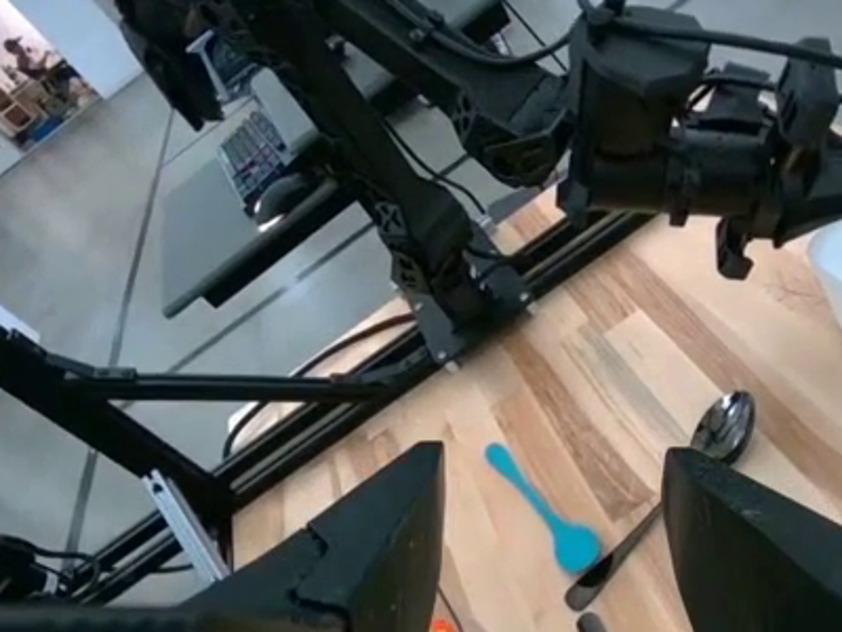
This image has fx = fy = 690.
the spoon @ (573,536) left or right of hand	Right
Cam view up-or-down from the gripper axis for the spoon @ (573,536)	Down
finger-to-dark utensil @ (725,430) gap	42.7 cm
